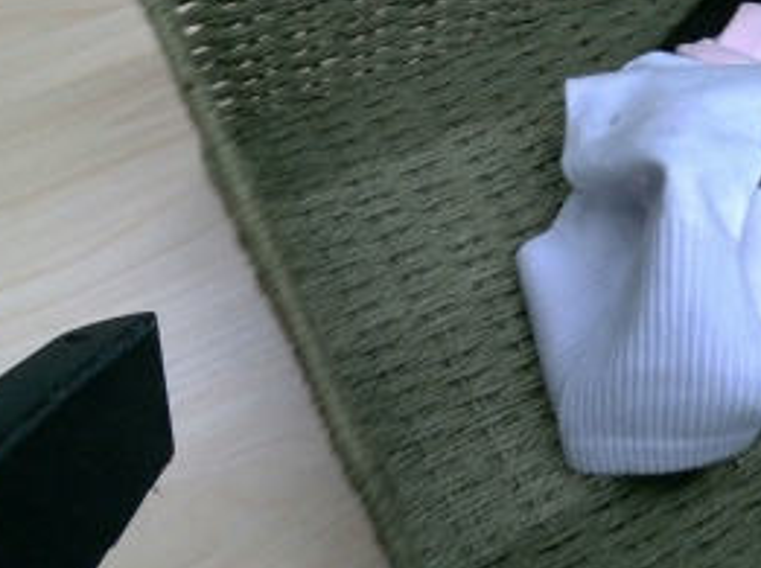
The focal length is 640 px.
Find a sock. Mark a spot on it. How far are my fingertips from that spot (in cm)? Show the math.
Where the fingertips would meet: at (491, 346), depth ≈ 11.2 cm
Sock: at (651, 339), depth ≈ 20.9 cm
Forward = object depth − fingertip depth = 20.9 − 11.2 = 9.7 cm
Right of the fingertips ≈ 6.2 cm
Down from the fingertips ≈ -0.1 cm
Distance = √(forward² + right² + down²) = √(9.7² + 6.2² + (-0.1)²) = 11.5 cm
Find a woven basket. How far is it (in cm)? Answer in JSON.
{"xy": [377, 94], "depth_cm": 29.4}
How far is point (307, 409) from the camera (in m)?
0.257
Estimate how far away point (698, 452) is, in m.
0.221
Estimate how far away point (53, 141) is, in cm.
28.5
